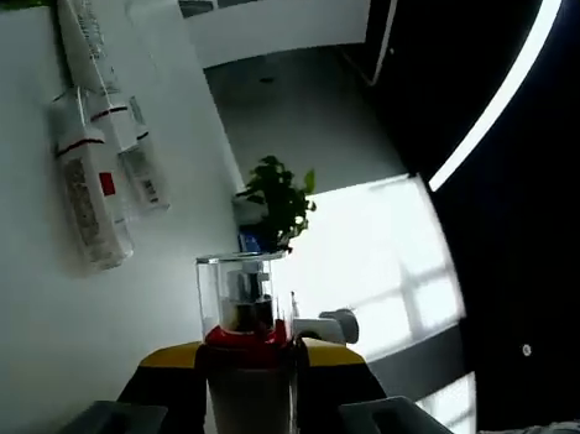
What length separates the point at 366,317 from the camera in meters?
2.364

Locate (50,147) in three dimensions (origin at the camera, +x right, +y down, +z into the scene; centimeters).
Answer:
(-14.7, -4.6, 10.8)

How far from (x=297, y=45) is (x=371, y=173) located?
1721mm

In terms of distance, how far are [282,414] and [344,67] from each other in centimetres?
398.2

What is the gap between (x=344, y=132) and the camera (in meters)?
2.944

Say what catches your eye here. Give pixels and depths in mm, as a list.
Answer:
- potted green plant [277,200]: 1007 mm

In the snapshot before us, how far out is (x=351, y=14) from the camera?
7.496 feet

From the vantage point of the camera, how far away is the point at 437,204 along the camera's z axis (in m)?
2.756

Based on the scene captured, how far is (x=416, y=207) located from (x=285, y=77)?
7.548ft

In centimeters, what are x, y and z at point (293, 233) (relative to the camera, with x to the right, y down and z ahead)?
(1.5, 6.2, 102.5)

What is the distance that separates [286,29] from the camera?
92.23 inches

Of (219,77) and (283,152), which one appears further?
(219,77)

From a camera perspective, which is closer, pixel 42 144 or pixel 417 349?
pixel 42 144

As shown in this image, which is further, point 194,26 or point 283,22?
point 283,22

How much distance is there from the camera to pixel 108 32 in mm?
185

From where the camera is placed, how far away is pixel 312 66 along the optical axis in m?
3.235

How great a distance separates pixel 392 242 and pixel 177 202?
259.1 cm

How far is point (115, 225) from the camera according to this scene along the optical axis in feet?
0.454
